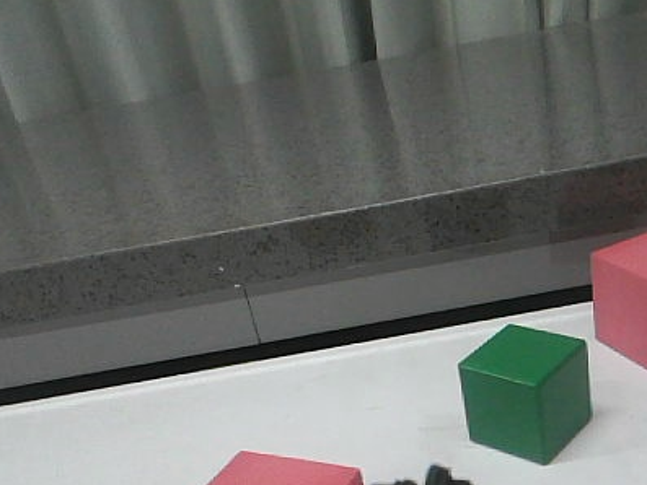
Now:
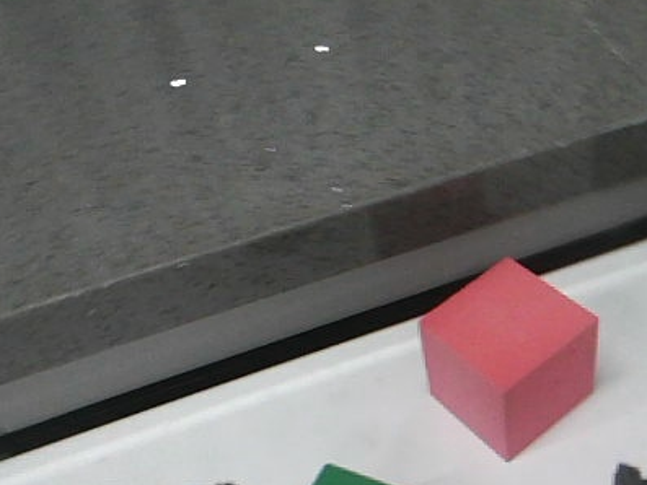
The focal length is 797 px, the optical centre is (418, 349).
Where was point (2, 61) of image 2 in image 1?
[304, 132]
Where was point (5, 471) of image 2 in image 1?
[255, 365]
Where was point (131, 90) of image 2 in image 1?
[392, 139]
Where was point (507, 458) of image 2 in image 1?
out of view
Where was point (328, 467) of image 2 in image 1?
[509, 324]
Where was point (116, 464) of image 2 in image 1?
[337, 365]
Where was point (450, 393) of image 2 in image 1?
[613, 319]
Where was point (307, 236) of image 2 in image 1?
[512, 193]
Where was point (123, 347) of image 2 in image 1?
[361, 273]
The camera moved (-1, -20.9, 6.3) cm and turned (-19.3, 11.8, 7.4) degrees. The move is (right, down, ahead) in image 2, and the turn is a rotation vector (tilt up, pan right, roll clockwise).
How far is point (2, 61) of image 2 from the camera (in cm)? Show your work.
Match in image 1: (304, 132)
Lens distortion: small
Corrected for the turn = (304, 132) rotated by (19.3, -11.8, -7.4) degrees = (37, -192)
Shift in y = -192 - 61 = -253 px
Pixels from centre = -192 - 349 = -541 px
Depth = (focal length * move down - pixels from centre * move ahead) / shift = (797 * (-20.9) - (-541) * 6.3) / (-253) = (-16657.3 - (-3408.3)) / (-253) = -13249 / (-253) = 52.4 cm
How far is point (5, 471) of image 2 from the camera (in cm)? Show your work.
Match in image 1: (255, 365)
Lens distortion: small
Corrected for the turn = (255, 365) rotated by (19.3, -11.8, -7.4) degrees = (45, 115)
Shift in y = 115 - 471 = -356 px
Pixels from centre = 115 - 349 = -234 px
Depth = (focal length * move down - pixels from centre * move ahead) / shift = (797 * (-20.9) - (-234) * 6.3) / (-356) = (-16657.3 - (-1474.2)) / (-356) = -15183.1 / (-356) = 42.6 cm
